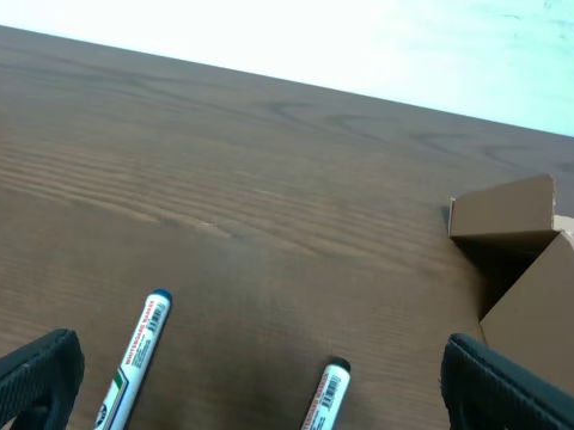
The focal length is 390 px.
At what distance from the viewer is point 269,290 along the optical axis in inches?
11.43

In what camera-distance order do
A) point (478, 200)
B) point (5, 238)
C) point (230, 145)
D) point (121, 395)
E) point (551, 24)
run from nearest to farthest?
point (121, 395) → point (5, 238) → point (478, 200) → point (230, 145) → point (551, 24)

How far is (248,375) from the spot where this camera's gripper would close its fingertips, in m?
0.16

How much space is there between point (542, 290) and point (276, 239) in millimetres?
187

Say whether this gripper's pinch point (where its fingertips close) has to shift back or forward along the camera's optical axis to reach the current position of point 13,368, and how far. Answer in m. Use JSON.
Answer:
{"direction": "back", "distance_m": 0.026}

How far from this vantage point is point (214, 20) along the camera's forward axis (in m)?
0.53

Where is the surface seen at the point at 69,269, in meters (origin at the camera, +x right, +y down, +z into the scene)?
(-0.157, 0.039, 0.268)

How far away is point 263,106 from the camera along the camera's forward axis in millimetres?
504

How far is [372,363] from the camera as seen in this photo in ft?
0.86

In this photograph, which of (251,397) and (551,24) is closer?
(251,397)

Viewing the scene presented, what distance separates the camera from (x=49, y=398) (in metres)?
0.08

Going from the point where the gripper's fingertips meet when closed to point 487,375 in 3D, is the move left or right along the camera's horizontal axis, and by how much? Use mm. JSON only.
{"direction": "right", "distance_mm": 47}

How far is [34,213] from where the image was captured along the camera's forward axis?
0.985 feet

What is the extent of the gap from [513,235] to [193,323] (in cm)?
23.4

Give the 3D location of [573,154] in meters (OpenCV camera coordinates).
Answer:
(0.396, -0.084, 0.563)

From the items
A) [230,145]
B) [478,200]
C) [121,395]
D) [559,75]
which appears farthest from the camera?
[559,75]

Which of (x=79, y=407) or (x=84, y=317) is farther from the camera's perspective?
(x=84, y=317)

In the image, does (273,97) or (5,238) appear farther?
(273,97)

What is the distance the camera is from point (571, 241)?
0.767ft

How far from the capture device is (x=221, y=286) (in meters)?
0.28

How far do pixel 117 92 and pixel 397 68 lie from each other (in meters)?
0.38

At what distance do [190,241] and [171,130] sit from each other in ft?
0.56

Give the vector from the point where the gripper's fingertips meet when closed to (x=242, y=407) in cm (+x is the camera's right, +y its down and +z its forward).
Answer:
(-1.8, 7.8, 12.8)

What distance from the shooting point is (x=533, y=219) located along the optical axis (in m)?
0.26

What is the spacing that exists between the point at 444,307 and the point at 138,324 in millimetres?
228

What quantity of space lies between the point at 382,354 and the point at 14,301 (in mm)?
248

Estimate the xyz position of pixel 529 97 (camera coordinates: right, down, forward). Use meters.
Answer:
(0.339, -0.166, 0.567)
